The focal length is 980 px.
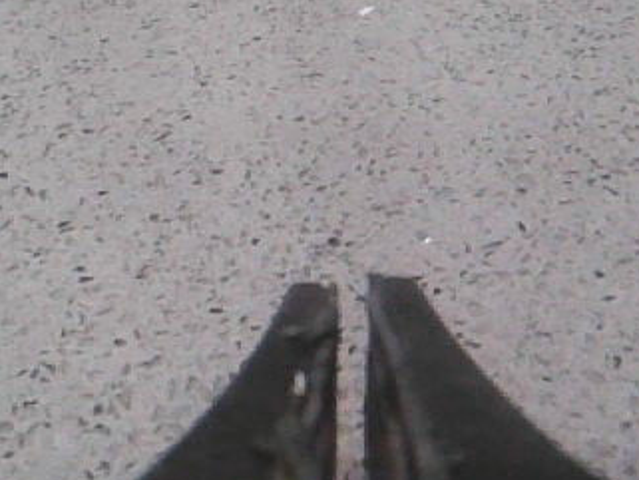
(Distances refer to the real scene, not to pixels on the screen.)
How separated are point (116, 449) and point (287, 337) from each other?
0.251 feet

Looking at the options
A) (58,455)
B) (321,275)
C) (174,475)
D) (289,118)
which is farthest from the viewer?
(289,118)

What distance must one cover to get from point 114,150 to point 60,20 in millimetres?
64

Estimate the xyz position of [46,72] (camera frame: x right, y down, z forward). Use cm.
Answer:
(-6.9, -4.2, 24.7)

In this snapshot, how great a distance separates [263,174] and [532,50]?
8.4 centimetres

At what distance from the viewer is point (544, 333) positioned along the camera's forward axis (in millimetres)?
179

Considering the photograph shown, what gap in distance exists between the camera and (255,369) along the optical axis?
0.092 meters

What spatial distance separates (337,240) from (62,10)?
12.3cm

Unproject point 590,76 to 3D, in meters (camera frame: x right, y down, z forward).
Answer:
(0.068, -0.041, 0.242)

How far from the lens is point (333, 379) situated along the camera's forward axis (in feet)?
0.296

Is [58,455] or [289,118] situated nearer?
[58,455]

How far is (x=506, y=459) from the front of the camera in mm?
76

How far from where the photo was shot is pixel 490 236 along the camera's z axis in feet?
0.651

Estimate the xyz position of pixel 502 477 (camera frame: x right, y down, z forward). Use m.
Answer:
(0.013, 0.017, 0.073)

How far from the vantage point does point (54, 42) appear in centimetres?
25.8

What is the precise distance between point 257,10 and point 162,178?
0.076m

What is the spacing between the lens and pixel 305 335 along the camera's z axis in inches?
3.85

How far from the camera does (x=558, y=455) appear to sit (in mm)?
78

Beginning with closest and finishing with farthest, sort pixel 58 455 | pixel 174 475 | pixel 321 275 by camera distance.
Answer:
pixel 174 475 < pixel 58 455 < pixel 321 275

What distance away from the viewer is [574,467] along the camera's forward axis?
7.5cm

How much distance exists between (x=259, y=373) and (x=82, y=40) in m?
0.190

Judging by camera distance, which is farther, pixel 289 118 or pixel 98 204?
pixel 289 118

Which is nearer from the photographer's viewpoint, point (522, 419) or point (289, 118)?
point (522, 419)
